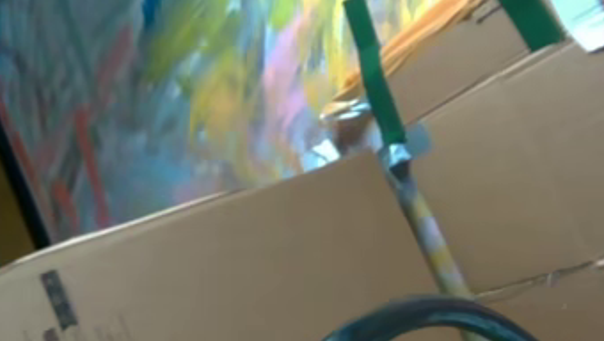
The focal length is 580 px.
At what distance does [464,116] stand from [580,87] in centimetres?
17.2

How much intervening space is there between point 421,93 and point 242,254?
1.401ft

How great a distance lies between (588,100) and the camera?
81.2cm

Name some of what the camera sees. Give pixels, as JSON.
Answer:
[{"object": "cord", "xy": [443, 318]}]

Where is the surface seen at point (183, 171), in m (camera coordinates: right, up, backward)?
(-0.317, -0.003, -1.521)

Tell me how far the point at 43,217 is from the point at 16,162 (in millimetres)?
279

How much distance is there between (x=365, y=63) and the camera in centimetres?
104.4

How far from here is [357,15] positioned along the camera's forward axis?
1.03 meters

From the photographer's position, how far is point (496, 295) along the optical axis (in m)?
0.97

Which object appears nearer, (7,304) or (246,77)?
(7,304)

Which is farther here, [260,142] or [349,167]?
[260,142]

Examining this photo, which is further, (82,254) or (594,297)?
(594,297)

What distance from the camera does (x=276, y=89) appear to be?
1211 mm

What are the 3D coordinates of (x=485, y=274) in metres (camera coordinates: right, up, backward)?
(0.299, -0.171, -0.971)

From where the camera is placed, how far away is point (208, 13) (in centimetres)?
130.7

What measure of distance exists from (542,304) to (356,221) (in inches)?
12.31

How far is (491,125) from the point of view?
913 mm

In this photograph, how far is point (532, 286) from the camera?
92.0 cm
